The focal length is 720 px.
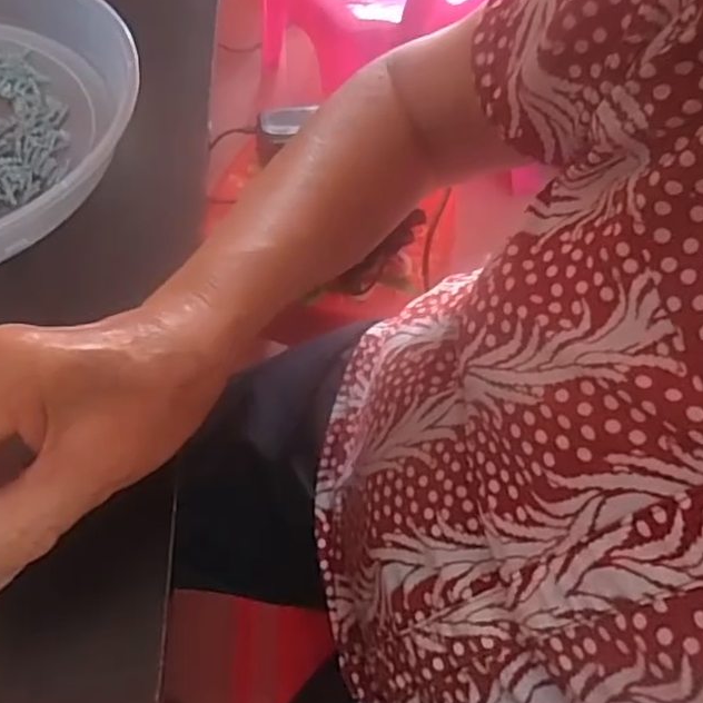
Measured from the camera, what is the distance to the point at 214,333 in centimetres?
25.9

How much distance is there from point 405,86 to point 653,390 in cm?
19.0

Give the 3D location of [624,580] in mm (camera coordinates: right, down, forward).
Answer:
(89, 73, 248)

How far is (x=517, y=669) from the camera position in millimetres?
304

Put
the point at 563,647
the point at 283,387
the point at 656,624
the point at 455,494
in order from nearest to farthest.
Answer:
the point at 656,624, the point at 563,647, the point at 455,494, the point at 283,387

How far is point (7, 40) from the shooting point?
411mm

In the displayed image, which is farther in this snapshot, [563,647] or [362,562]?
[362,562]

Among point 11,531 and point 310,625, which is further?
point 310,625

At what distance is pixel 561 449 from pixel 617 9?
0.15 m

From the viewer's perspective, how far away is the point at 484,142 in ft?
1.16

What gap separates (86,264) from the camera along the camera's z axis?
633 mm

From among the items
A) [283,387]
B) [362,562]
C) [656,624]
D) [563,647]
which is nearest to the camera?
[656,624]

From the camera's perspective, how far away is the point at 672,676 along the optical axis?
239 millimetres

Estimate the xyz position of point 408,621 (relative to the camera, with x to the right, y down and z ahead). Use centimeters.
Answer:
(2.6, 12.0, 34.3)

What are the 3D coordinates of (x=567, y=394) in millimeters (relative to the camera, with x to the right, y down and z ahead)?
(74, 14, 253)

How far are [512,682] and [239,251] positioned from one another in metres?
0.20

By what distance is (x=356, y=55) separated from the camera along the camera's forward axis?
1.15 meters

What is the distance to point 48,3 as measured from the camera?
0.40m

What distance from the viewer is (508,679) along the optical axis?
0.997 ft

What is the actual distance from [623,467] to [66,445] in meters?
0.17

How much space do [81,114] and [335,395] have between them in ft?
0.80

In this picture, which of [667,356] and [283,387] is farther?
[283,387]

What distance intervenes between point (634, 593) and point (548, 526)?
0.04 meters
